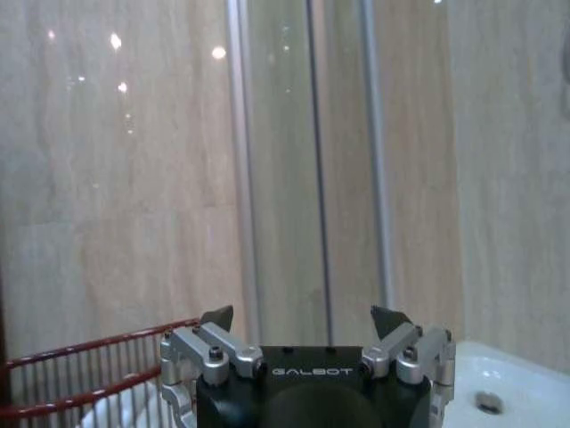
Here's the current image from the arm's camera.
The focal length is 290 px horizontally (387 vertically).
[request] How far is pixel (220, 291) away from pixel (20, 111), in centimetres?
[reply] That's roughly 49.2 cm.
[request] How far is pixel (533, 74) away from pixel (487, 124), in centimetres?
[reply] That's roughly 14.7 cm.
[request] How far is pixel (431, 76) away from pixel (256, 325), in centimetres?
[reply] That's roughly 85.0 cm.
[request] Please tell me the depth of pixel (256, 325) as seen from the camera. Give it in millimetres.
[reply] About 705 mm from the camera.
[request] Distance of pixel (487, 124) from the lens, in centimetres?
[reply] That's 93.4 cm.
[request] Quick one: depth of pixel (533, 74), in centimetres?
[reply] 82.0 cm from the camera.
